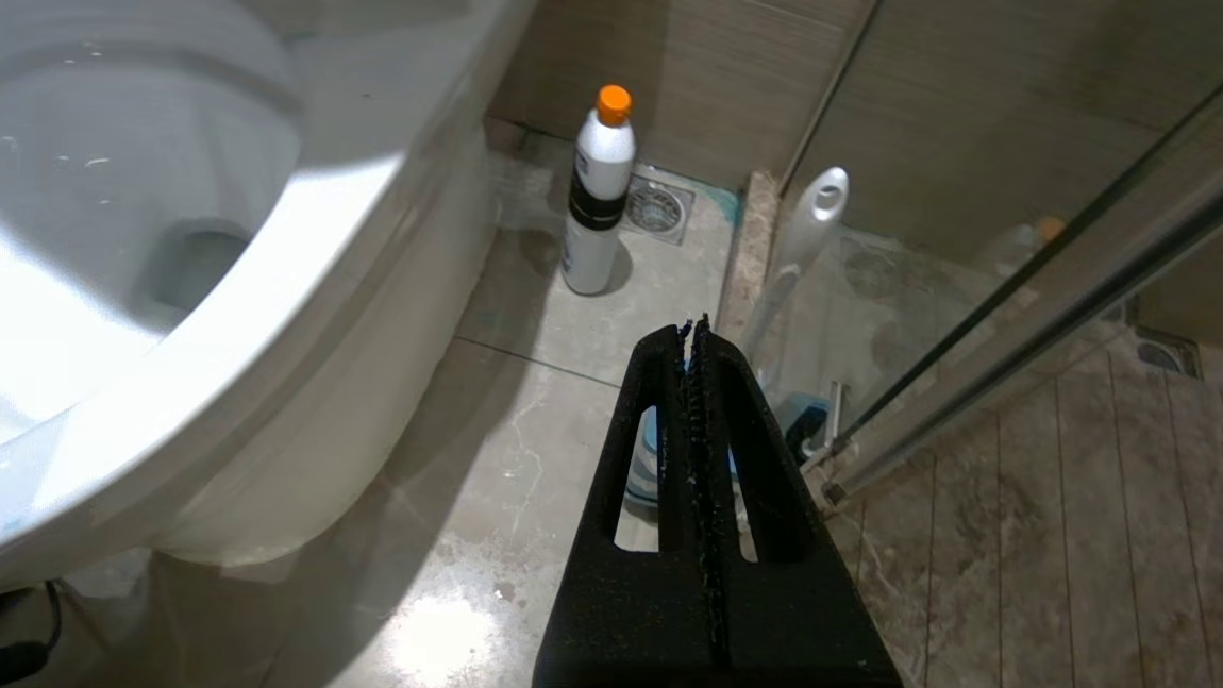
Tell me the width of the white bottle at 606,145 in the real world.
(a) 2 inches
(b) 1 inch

a

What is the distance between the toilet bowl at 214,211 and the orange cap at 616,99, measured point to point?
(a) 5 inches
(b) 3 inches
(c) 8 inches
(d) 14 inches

d

